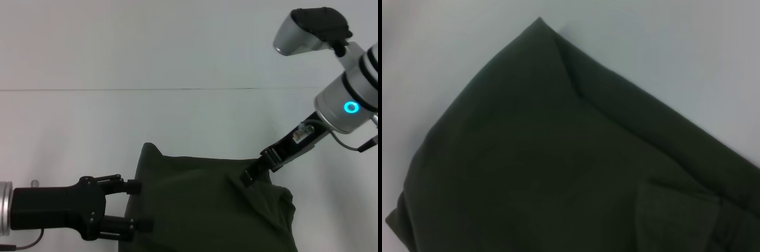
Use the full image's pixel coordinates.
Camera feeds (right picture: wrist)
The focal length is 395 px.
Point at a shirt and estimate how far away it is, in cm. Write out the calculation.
Pixel: (564, 171)
Edge pixels: (423, 144), (722, 144)
Size in pixels = 722 - 423 = 299 px
Real size: about 24.9 cm
Depth = focal length * real size / size in pixels = 395 * 24.9 / 299 = 32.9 cm
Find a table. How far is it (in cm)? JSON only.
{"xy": [655, 27], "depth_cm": 34.4}
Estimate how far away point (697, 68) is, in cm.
32.1
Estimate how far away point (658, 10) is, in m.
0.349
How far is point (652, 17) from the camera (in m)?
0.348
